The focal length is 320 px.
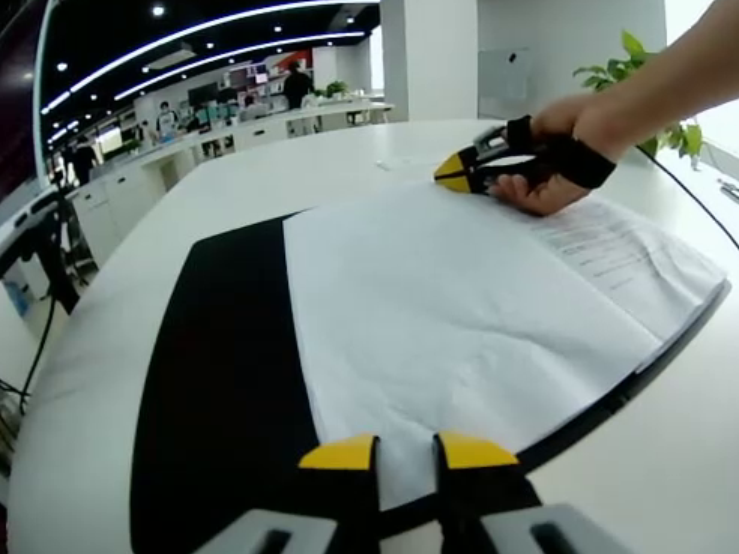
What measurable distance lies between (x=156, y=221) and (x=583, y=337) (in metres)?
0.575

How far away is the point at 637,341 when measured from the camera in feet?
0.416

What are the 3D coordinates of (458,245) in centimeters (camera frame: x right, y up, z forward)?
(6.8, 2.5, 23.6)

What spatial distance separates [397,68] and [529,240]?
2.899m

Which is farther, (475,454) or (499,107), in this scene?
(499,107)

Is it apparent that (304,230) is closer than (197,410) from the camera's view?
No

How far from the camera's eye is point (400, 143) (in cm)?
63.6

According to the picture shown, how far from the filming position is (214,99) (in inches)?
169.19

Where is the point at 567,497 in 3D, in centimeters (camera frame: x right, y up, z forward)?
(7.6, -8.8, 8.4)

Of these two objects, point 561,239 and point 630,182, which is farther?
point 630,182

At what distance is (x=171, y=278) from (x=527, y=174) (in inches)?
13.72

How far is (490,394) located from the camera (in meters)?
0.130

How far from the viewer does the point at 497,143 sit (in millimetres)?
267

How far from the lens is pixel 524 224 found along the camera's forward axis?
0.247m

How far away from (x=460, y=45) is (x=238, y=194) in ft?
9.434

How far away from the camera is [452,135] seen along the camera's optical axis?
2.266ft

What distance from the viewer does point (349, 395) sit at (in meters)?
0.142
